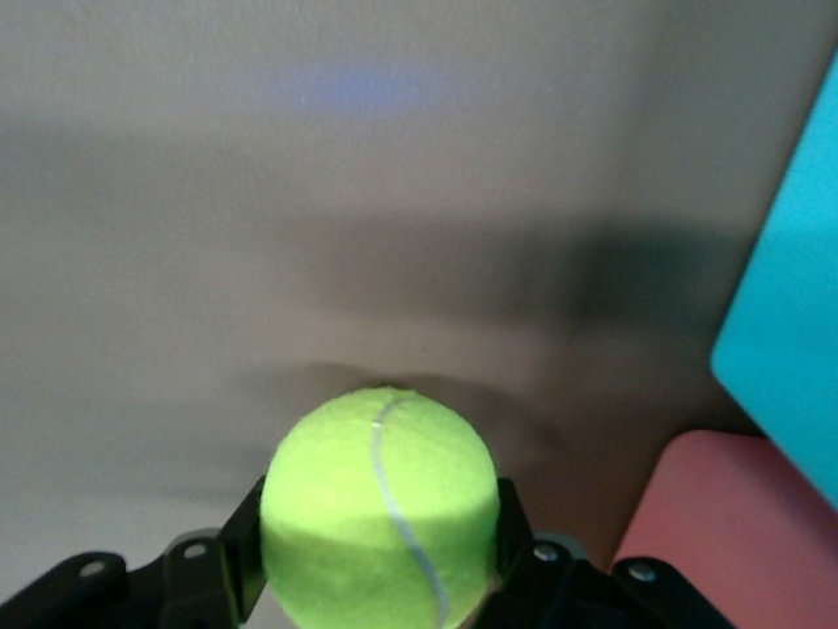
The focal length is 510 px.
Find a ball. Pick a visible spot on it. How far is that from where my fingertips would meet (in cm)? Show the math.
Where the fingertips would meet: pixel (388, 501), depth ≈ 16.4 cm
Ball: pixel (380, 507), depth ≈ 12.1 cm
Forward = object depth − fingertip depth = 12.1 − 16.4 = -4.3 cm
Right of the fingertips ≈ 0.1 cm
Down from the fingertips ≈ -1.4 cm
Distance = √(forward² + right² + down²) = √((-4.3)² + 0.1² + (-1.4)²) = 4.5 cm
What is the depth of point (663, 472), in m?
0.173
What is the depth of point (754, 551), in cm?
12.9
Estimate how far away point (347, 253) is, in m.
0.147
